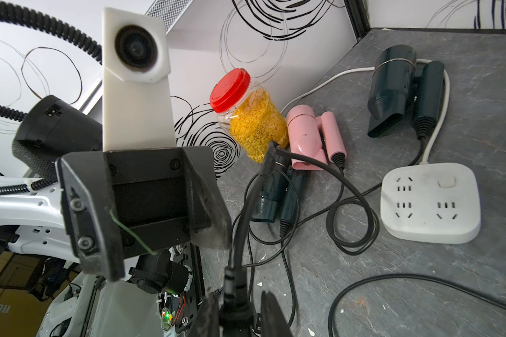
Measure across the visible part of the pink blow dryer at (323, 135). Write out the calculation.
Physical size ≈ 13.0 cm
Edge pixels: (287, 123), (343, 143)
Size in pixels = √((343 - 287)² + (143 - 123)²) = 59 px
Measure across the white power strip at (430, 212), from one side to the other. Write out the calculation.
Physical size ≈ 10.0 cm
Edge pixels: (430, 164), (430, 242)
Size in pixels = 242 - 164 = 78 px
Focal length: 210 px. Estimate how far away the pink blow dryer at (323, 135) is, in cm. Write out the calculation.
Depth = focal length × physical size / size in pixels = 210 × 13.0 / 59 = 46.3 cm
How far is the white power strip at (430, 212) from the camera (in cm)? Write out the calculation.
Depth = focal length × physical size / size in pixels = 210 × 10.0 / 78 = 26.9 cm
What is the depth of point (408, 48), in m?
0.387
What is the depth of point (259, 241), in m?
0.429
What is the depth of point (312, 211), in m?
0.413
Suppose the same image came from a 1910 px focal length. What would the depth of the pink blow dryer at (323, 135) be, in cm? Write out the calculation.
Depth = focal length × physical size / size in pixels = 1910 × 13.0 / 59 = 420.8 cm
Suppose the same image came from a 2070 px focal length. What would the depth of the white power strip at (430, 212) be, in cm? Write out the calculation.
Depth = focal length × physical size / size in pixels = 2070 × 10.0 / 78 = 265.4 cm
